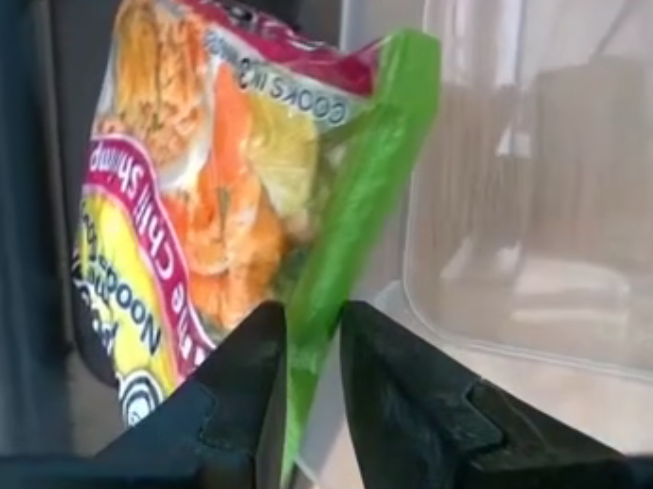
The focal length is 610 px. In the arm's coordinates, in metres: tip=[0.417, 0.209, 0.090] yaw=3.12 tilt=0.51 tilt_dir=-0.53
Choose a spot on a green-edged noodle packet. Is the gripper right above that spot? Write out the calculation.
Green-edged noodle packet: at (219, 185)
Spot straight below the gripper: (319, 336)
Offset right in the picture ≈ -0.020 m
Offset up in the picture ≈ 0.027 m
Picture right, in the arm's axes = (cos(yaw), sin(yaw)) = (cos(3.12), sin(3.12)) = (-1.000, 0.022)
Picture up, in the arm's axes = (-sin(yaw), cos(yaw)) = (-0.022, -1.000)
Move = offset right × picture right + offset up × picture up = -0.020 × (-1.000, 0.022) + 0.027 × (-0.022, -1.000) = (0.019, -0.027) m
Goal = tip + move = (0.417, 0.209) + (0.019, -0.027) = (0.436, 0.182) m
Distance to move = √(0.019² + (-0.027)²) = 0.033 m
Lined up (within 0.02 m)? 0.033 ≥ 0.02, so no
